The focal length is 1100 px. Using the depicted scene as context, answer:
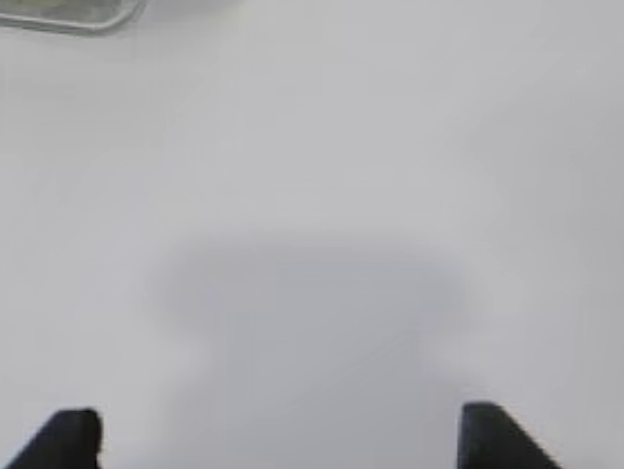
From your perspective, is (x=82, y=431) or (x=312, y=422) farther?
(x=312, y=422)

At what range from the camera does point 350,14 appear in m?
0.43

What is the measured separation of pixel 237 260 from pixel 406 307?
0.189 ft

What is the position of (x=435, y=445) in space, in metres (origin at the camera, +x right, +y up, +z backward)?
(0.036, -0.062, -0.327)

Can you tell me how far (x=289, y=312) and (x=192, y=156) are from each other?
0.07 m

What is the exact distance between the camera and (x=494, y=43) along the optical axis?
0.42m

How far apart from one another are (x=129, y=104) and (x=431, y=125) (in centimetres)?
11.0

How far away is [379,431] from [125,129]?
0.15 m

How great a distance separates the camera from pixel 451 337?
34.8 cm

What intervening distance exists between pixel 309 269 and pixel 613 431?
106mm

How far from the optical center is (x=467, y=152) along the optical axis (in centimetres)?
39.3

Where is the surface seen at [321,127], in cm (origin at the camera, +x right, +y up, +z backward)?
(0.3, 3.9, -39.8)

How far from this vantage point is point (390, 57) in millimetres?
419

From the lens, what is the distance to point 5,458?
1.057 ft

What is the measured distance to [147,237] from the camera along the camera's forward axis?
36.9 centimetres

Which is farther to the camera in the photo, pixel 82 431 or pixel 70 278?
pixel 70 278

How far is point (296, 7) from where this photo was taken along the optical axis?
1.427ft

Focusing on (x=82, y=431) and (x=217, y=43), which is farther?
(x=217, y=43)

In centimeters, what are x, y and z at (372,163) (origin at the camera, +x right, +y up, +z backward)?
(2.1, 2.5, -38.9)

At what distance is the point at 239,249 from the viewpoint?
367 mm

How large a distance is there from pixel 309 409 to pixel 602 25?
20.0 cm
